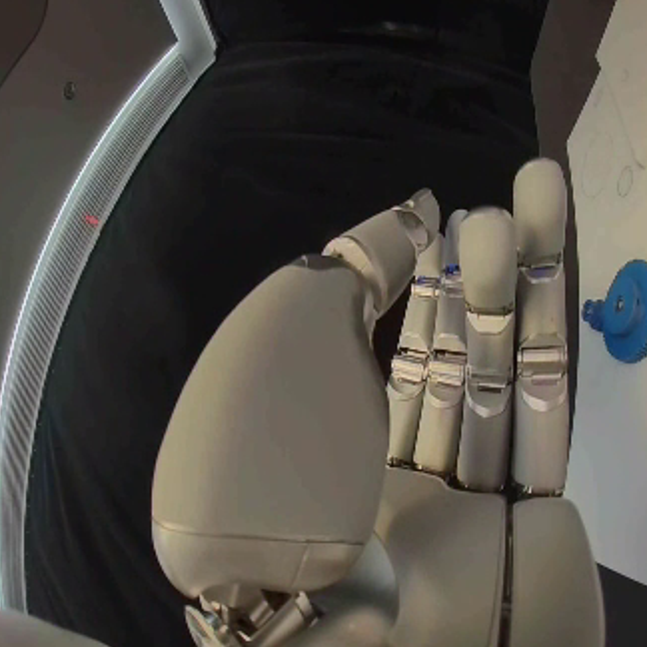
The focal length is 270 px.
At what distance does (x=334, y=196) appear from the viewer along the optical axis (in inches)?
26.72

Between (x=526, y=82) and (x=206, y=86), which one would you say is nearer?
(x=526, y=82)

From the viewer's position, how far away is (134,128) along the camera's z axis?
0.977 meters

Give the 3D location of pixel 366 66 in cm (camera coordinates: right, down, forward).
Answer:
(13.1, -73.1, 79.1)

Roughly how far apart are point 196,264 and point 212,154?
1.179ft

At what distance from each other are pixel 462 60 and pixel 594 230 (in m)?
0.872

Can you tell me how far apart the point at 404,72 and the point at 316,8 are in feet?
1.616

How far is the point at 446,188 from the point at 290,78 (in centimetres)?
70.2

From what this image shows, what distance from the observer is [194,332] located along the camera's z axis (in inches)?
27.30

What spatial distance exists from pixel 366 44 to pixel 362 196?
0.633 m

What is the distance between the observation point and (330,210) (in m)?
0.671

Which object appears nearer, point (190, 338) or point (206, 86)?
point (190, 338)

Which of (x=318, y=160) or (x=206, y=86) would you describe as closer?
(x=318, y=160)

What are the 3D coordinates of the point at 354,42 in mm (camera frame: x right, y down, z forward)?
(94, -893, 853)

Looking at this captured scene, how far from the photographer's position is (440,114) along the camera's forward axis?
0.662m

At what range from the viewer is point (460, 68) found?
0.694m

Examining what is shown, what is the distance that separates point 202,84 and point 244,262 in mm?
936

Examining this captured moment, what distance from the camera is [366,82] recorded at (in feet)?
2.520

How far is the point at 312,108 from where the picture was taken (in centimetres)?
79.2

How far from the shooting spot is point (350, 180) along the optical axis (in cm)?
67.8

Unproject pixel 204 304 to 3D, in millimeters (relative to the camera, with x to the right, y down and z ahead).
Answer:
(-323, -39, 706)
